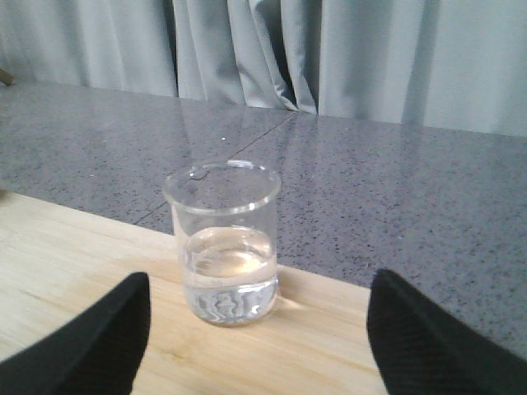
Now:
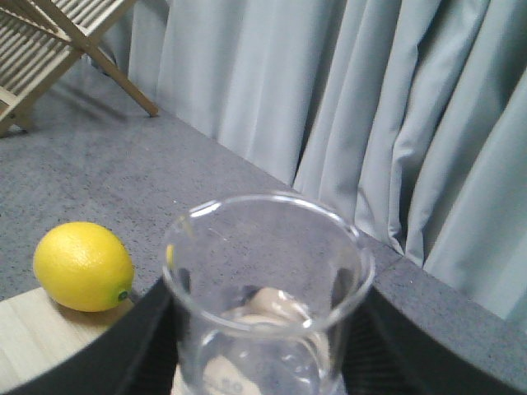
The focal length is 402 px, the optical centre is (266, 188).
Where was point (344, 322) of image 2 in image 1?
on the gripper
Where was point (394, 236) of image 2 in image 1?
[282, 95]
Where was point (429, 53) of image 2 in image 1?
out of view
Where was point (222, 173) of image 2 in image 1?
[99, 103]
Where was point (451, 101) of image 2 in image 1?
out of view
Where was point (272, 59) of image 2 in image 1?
out of view
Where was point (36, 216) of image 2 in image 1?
out of view
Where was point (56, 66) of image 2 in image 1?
out of view
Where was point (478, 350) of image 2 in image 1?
[379, 144]
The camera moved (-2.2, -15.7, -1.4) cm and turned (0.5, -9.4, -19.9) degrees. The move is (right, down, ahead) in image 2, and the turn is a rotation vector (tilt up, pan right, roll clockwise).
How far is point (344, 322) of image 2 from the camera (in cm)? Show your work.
In image 1: it moves with the camera, so can't triangulate
Depth by eye ≈ 8.6 cm
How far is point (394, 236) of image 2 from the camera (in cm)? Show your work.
In image 1: (282, 95)
Lens distortion: small
Corrected for the turn = (282, 95) rotated by (-0.5, 9.4, 19.9) degrees = (379, 119)
Disparity in y = 119 - 236 = -117 px
Pixels from centre = 119 - 188 = -69 px
Depth = (focal length · move down - pixels from centre · move ahead) / disparity = (402 · (-15.7) - (-69) · (-1.4)) / (-117) = (-6311.4 - 96.6) / (-117) = -6408 / (-117) = 54.8 cm
